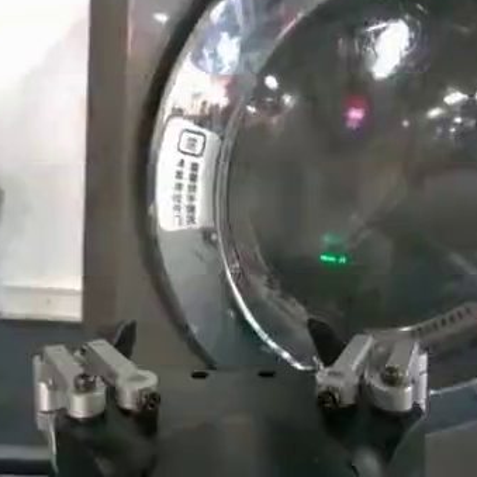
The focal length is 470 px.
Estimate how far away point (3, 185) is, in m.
1.168
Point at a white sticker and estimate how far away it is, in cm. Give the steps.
Location: (180, 175)
Edge pixels: (182, 229), (190, 121)
Size in the image = sqrt((190 - 182)^2 + (229 - 121)^2) = 108 px
Real size: about 10.2 cm
Depth = focal length * real size / size in the image = 470 * 10.2 / 108 = 44.4 cm
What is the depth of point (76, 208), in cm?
120.1
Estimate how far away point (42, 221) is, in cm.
120.6
